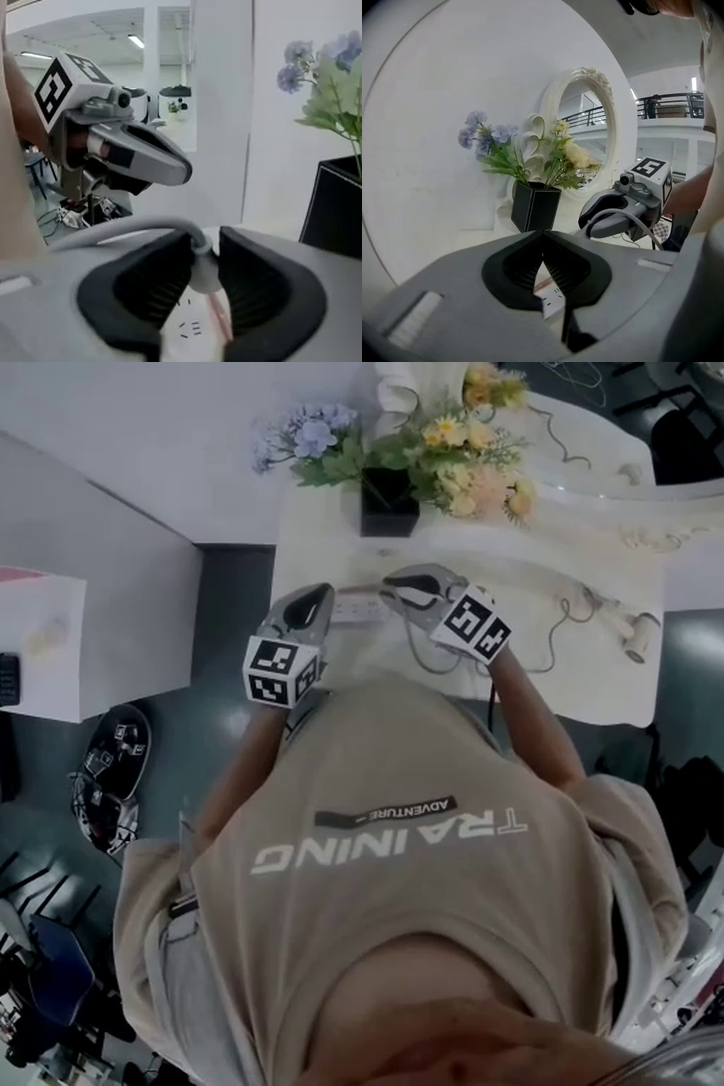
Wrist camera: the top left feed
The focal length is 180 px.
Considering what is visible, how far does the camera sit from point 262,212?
73.4cm

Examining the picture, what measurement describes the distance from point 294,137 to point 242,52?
48.7cm

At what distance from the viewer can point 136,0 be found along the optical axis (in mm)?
1989

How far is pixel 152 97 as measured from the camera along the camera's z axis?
2647mm

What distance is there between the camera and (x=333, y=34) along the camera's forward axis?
0.197m

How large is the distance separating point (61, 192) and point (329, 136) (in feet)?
1.502

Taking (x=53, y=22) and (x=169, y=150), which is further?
(x=53, y=22)

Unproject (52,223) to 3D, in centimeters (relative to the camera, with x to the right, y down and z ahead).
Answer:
(-116.9, 42.7, 158.4)

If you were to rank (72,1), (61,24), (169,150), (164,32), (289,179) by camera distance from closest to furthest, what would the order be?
1. (169,150)
2. (289,179)
3. (72,1)
4. (61,24)
5. (164,32)

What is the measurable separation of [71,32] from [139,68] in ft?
6.620

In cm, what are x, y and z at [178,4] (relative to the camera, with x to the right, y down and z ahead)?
(-13.4, -261.6, 198.7)

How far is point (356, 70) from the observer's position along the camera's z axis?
12.1 centimetres

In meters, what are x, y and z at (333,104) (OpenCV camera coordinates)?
(0.166, -0.076, 0.149)

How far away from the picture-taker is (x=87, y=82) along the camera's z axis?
0.159 m

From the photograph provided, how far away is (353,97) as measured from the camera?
12.9 centimetres

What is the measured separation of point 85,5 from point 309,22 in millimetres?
3618

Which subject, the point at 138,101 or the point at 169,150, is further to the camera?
the point at 138,101

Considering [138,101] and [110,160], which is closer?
[110,160]

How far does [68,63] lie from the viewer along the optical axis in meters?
0.153

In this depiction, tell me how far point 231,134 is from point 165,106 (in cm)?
138.2

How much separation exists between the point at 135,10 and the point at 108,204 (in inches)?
114.07

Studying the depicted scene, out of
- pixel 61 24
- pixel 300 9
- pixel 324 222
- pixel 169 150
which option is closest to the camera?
pixel 324 222

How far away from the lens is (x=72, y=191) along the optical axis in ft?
0.698
